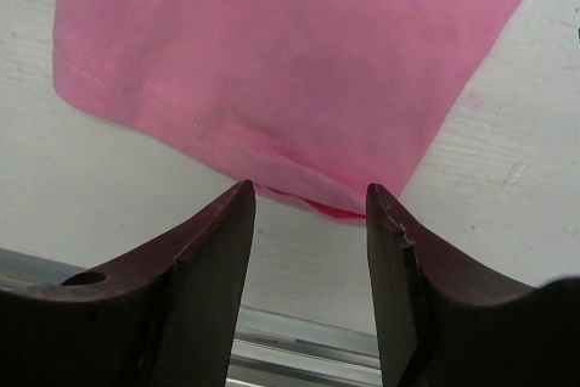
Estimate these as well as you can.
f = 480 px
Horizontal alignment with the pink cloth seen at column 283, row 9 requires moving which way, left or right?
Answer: left
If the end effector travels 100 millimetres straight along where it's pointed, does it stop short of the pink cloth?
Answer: no
